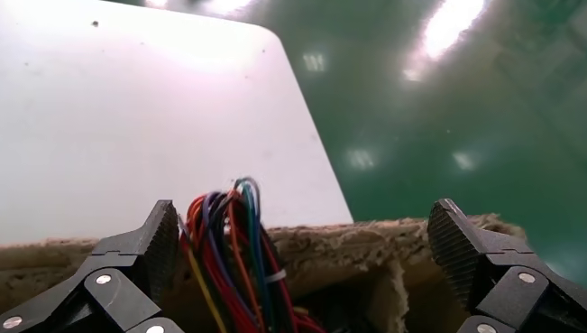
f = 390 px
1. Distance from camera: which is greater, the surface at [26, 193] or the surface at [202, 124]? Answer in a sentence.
The surface at [202, 124] lies farther out.
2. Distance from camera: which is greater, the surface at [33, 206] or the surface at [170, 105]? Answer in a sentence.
The surface at [170, 105] lies farther out.
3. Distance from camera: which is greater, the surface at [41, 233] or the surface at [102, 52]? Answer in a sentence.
The surface at [102, 52] lies farther out.
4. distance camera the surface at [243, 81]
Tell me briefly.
699 millimetres.
